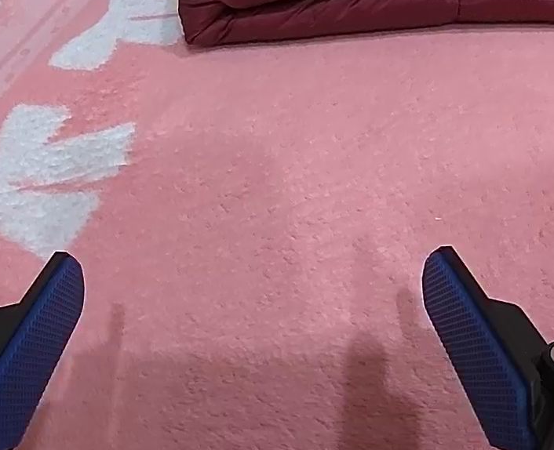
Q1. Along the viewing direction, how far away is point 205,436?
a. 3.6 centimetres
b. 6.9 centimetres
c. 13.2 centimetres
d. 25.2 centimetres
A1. c. 13.2 centimetres

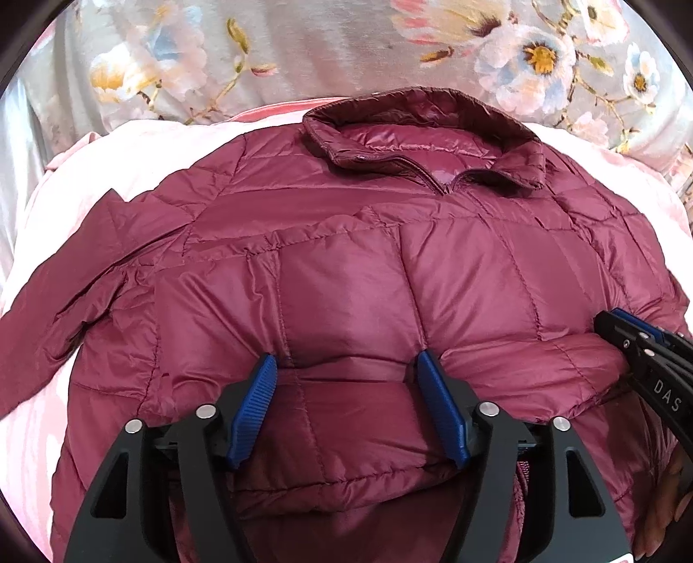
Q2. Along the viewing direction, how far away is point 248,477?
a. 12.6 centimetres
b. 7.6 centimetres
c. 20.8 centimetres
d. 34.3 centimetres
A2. b. 7.6 centimetres

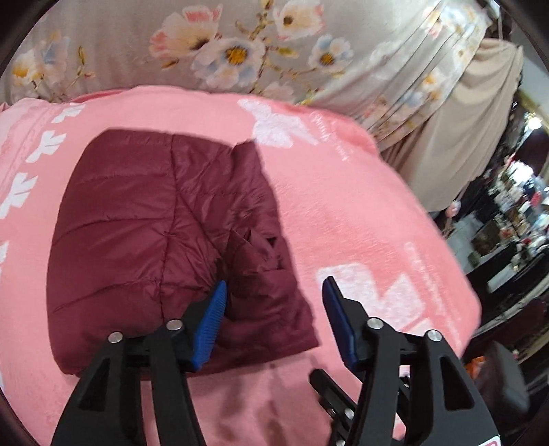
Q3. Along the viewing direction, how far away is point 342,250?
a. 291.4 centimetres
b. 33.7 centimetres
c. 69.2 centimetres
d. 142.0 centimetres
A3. b. 33.7 centimetres

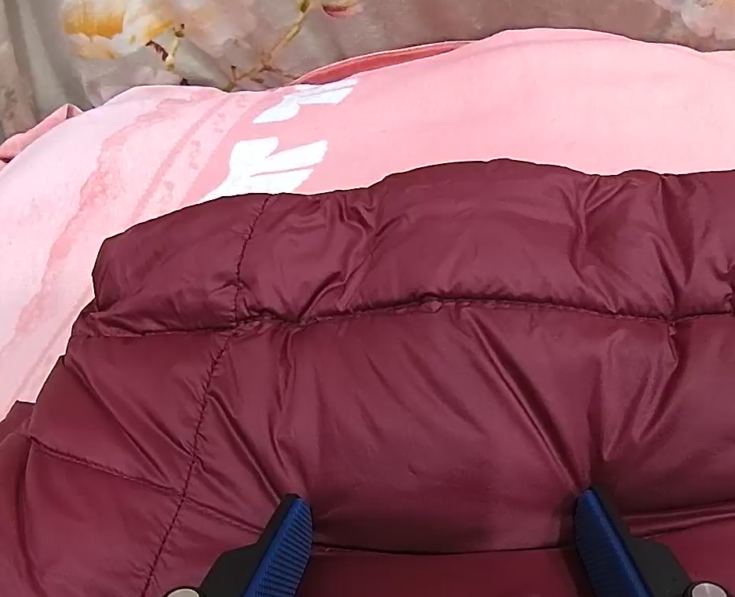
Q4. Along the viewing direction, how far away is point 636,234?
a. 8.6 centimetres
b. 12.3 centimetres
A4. b. 12.3 centimetres

